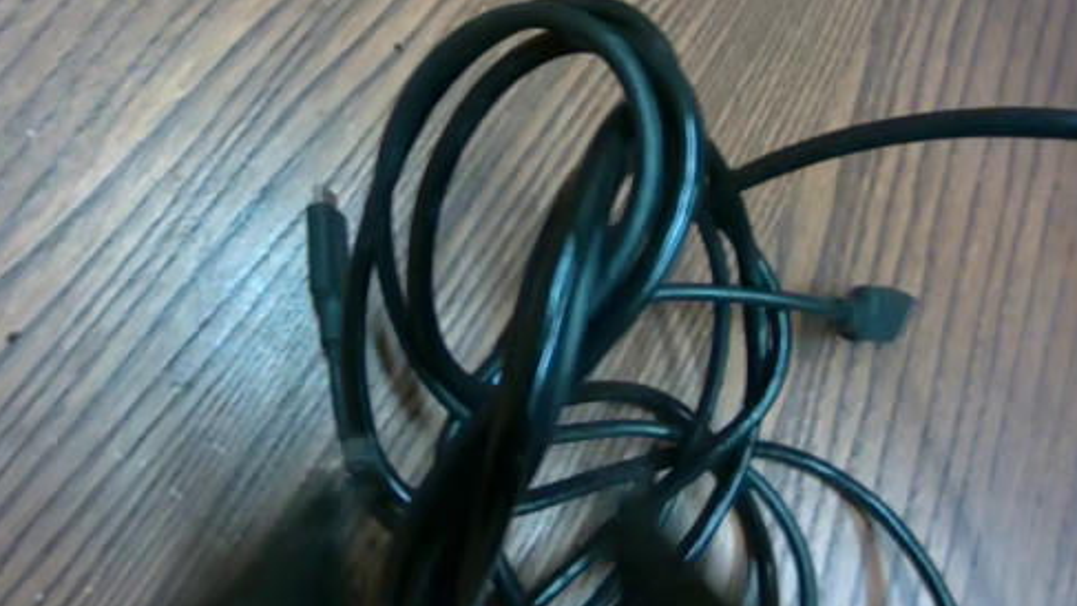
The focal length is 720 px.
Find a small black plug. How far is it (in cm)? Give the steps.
Pixel: (876, 306)
Edge pixels: (867, 340), (884, 288)
Apparent size = sqrt((884 - 867)^2 + (340 - 288)^2) = 55 px
Physical size: about 1.5 cm
Depth = focal length * physical size / apparent size = 720 * 1.5 / 55 = 19.6 cm
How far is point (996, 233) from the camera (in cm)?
22.1
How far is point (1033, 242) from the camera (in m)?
0.223
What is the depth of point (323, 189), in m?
0.182
